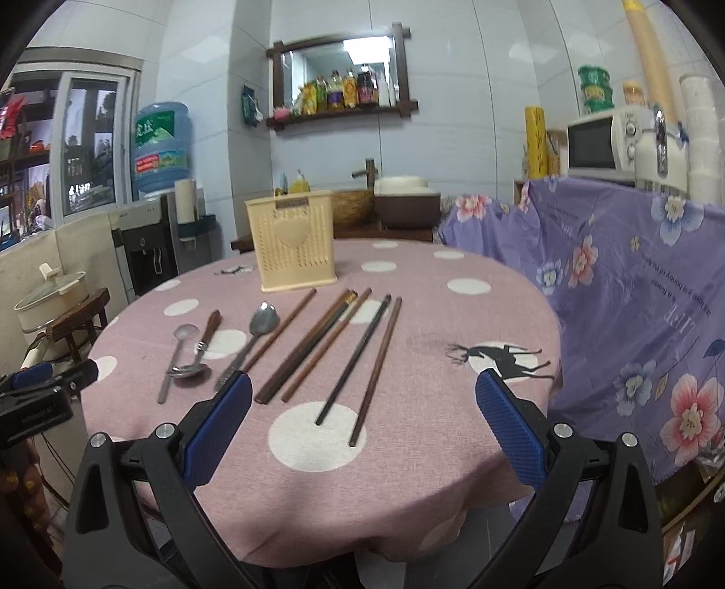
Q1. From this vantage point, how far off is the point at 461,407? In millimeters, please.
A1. 189 mm from the camera.

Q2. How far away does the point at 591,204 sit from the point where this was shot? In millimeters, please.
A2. About 588 mm from the camera.

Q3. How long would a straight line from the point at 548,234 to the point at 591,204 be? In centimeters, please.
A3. Roughly 27.7 cm.

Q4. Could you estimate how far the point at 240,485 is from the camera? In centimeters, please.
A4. About 13.0 cm.

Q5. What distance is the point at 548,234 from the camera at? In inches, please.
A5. Around 33.9 in.

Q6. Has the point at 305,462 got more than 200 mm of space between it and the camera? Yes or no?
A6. no

